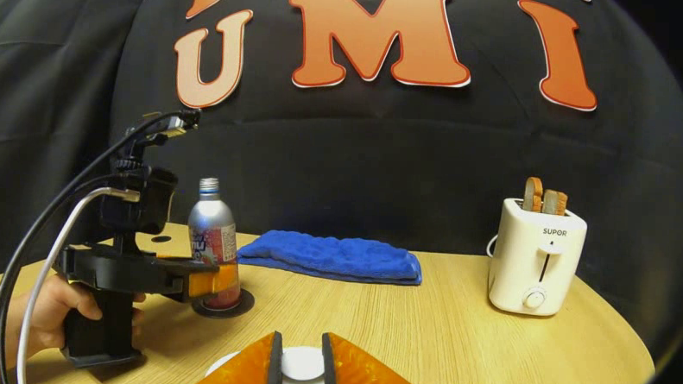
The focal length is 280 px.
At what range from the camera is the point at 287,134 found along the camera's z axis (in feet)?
2.00

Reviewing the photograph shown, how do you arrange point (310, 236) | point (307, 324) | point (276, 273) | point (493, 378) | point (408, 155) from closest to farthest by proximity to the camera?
point (493, 378) → point (307, 324) → point (276, 273) → point (408, 155) → point (310, 236)

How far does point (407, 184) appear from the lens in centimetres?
56.7

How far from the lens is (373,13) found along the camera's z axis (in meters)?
0.49

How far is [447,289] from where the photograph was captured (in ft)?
1.41

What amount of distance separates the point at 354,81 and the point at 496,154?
0.34m

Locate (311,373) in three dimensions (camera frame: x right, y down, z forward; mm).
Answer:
(-10, 94, 100)

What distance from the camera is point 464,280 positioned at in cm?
46.1

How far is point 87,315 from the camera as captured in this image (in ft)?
0.43

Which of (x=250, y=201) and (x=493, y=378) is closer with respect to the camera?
(x=493, y=378)

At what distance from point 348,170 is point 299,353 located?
0.50 meters

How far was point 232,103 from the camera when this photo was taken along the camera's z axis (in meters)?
0.63

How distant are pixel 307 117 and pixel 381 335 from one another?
499 mm

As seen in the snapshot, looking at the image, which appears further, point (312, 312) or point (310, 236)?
point (310, 236)

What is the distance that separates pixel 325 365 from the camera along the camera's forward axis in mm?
105

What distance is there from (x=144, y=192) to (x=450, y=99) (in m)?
0.53

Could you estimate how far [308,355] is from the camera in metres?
0.12

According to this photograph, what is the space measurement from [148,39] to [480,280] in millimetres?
1269

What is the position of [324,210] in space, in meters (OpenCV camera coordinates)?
(-0.039, 0.049, 0.632)

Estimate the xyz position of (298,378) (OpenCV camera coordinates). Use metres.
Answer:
(-0.016, 0.094, 0.096)

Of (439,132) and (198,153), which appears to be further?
(198,153)

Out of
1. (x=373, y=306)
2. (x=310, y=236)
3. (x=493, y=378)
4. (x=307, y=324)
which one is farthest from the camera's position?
(x=310, y=236)

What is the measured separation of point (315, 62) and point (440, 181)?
39.3 cm
